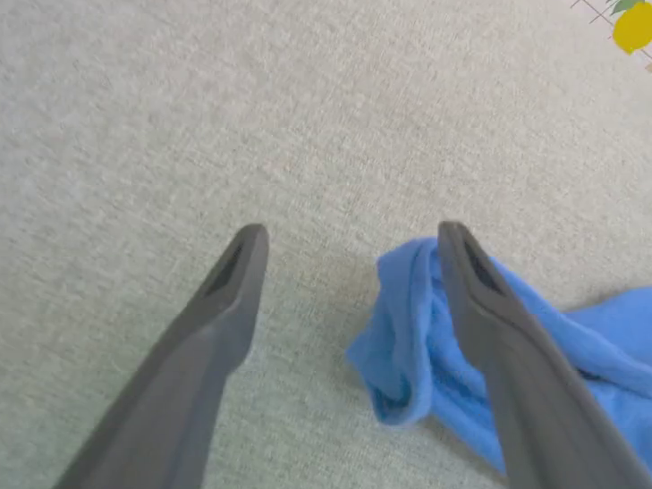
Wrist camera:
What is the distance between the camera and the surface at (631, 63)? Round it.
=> 0.34 m
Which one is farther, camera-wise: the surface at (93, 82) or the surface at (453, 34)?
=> The surface at (453, 34)
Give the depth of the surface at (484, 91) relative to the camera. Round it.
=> 0.23 m
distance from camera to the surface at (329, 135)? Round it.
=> 0.18 m
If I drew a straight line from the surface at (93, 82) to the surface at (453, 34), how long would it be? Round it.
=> 0.19 m
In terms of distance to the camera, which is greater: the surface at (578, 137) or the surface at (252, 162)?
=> The surface at (578, 137)
